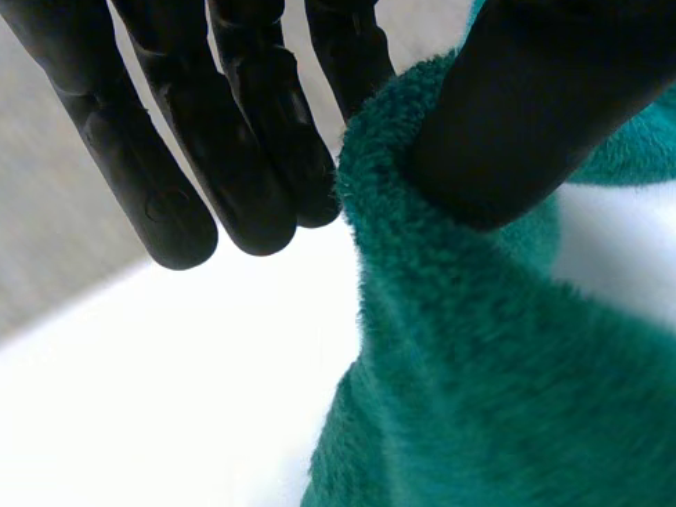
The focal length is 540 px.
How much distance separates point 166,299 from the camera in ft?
1.915

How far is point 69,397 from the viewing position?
46.5 cm

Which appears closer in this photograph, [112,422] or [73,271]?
[112,422]

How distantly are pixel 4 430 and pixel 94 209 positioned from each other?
12.71 inches

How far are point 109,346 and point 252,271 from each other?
0.159 meters

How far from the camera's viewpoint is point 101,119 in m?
0.118

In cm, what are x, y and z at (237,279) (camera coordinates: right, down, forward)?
(-10.6, 2.8, 56.7)

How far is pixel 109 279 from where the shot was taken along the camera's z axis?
732 millimetres

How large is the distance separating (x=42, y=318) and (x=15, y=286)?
0.177 feet

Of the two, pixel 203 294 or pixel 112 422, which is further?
pixel 203 294

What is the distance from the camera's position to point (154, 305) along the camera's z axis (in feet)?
1.907

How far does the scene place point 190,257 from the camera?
12.1cm

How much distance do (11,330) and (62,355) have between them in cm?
21.2

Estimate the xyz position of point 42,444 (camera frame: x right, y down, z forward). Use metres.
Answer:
(-0.232, 0.150, 0.414)

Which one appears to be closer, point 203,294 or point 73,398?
point 73,398

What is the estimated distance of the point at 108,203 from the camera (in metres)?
0.711

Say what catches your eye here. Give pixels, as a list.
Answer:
- towel [502,423]

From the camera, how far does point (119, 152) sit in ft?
0.385
